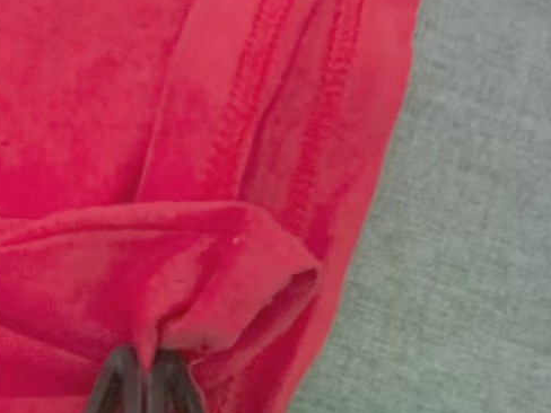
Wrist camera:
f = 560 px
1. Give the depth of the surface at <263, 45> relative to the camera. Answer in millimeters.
113 millimeters
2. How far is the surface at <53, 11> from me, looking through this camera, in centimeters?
10.9 centimeters
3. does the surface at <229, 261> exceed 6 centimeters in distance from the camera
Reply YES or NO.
YES
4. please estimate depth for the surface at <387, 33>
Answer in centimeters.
12.4 centimeters
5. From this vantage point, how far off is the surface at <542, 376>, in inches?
4.6 inches
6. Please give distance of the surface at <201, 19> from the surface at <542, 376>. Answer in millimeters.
95 millimeters
